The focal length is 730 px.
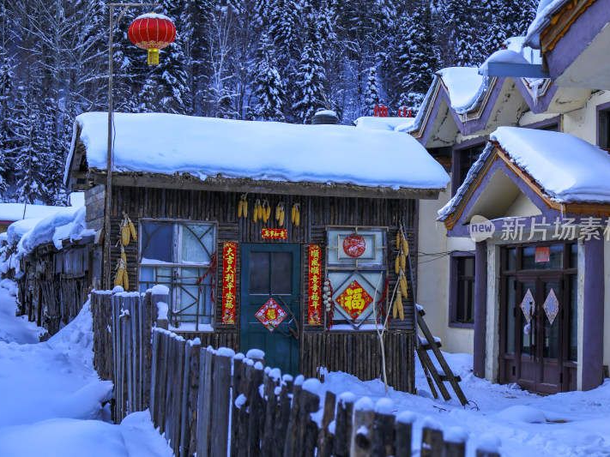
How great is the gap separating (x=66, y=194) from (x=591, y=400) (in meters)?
48.0

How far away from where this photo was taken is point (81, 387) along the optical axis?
8.05m

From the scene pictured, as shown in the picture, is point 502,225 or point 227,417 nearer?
point 227,417

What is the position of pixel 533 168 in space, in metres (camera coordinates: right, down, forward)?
(4.24, -1.12, 13.45)

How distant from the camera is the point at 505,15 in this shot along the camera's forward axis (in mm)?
46830

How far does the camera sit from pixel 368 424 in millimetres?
3074

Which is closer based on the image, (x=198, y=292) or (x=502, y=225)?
(x=198, y=292)

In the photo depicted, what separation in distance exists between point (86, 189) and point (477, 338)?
9.59 m

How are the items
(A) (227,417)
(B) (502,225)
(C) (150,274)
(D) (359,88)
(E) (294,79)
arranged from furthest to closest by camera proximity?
(D) (359,88) → (E) (294,79) → (B) (502,225) → (C) (150,274) → (A) (227,417)

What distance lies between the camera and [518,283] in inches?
634

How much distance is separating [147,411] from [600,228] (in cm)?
982

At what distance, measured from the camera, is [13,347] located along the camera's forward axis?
917 cm

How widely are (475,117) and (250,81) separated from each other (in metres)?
37.7

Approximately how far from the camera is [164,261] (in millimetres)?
11506

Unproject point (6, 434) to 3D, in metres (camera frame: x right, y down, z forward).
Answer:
(-2.35, 1.62, 5.75)

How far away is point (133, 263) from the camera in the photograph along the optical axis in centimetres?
1129

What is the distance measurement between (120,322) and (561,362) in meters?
9.97

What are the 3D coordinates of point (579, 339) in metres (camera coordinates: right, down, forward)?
(5.27, 2.14, 13.87)

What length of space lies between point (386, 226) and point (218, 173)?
10.2ft

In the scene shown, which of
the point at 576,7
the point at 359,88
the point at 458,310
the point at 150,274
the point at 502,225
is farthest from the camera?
the point at 359,88

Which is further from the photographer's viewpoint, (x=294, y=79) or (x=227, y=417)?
(x=294, y=79)

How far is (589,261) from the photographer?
13611 mm

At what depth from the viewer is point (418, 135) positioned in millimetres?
21558
